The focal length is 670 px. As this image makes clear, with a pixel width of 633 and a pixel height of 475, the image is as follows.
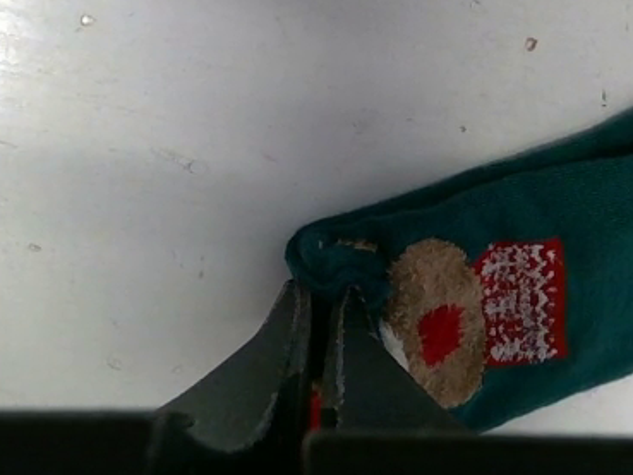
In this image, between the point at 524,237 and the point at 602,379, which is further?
the point at 602,379

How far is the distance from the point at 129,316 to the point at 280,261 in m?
0.036

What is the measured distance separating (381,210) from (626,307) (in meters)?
0.082

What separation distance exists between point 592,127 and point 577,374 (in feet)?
0.250

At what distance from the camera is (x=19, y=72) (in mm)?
121

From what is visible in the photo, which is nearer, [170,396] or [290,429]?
[290,429]

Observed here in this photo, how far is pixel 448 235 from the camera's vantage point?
158 millimetres

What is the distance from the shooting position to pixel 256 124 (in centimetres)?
13.6

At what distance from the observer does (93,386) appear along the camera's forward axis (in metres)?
0.164

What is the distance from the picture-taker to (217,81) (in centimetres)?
13.0

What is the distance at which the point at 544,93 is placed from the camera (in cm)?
14.7

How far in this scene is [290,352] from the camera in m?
0.102

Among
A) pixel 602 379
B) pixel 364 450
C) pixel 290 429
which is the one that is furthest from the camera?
pixel 602 379

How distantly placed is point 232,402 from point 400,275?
0.079 meters

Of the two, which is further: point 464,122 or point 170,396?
point 170,396

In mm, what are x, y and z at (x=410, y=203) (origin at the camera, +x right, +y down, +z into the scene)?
(22, -8, 155)

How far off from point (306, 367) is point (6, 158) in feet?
0.239

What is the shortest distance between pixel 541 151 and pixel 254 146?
0.223 feet

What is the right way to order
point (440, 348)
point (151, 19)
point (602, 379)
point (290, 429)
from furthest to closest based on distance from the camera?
point (602, 379) → point (440, 348) → point (151, 19) → point (290, 429)

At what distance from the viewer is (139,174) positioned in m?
0.137

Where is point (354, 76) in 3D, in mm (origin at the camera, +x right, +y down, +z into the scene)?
(8, -33, 135)

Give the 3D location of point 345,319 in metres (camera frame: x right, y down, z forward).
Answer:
(0.005, 0.014, 0.117)

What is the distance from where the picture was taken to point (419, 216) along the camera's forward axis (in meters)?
0.154
